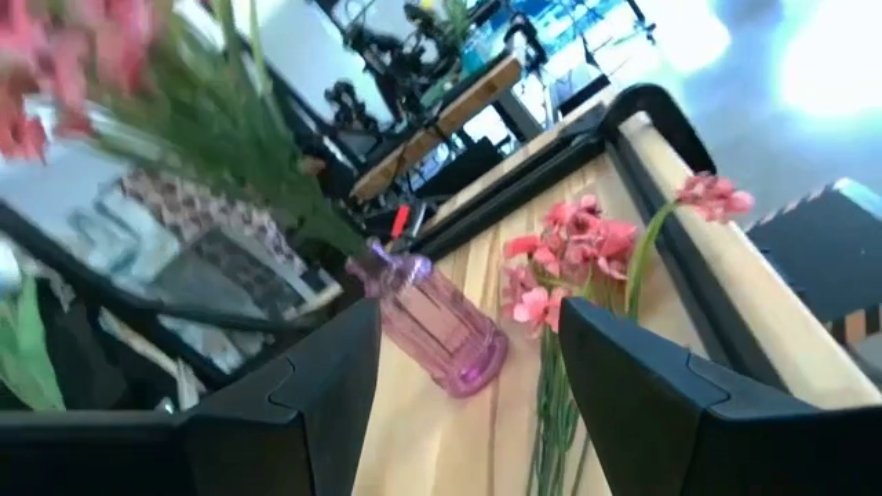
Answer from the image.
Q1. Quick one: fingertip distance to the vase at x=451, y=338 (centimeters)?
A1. Around 21.2 centimetres, I'd say.

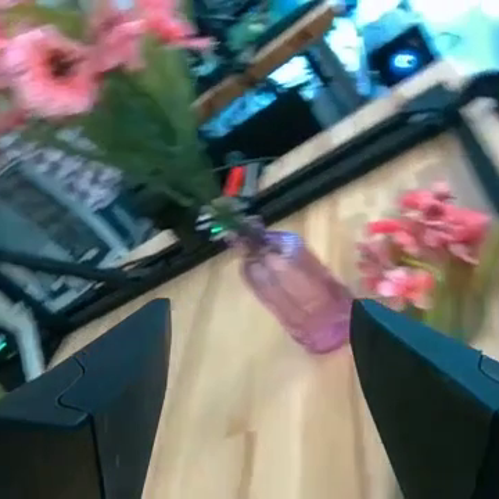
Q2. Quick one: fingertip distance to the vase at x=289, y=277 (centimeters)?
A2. Around 25.1 centimetres, I'd say.

